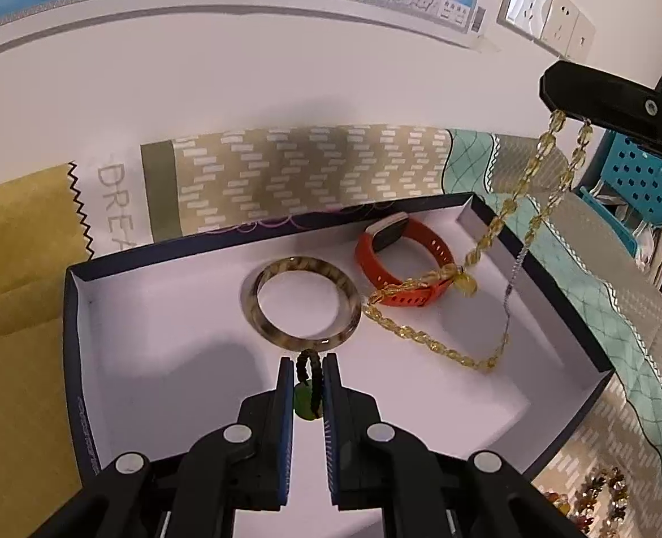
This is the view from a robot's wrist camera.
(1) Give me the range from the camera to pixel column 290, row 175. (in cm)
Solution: about 26.7 centimeters
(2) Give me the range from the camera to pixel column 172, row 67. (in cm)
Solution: about 18.1 centimeters
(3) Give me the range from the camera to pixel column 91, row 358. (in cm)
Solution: about 13.5 centimeters
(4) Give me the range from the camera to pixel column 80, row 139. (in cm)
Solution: about 17.7 centimeters
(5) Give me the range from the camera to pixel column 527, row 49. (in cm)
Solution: about 31.0 centimeters
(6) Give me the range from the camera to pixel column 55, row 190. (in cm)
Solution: about 17.0 centimeters
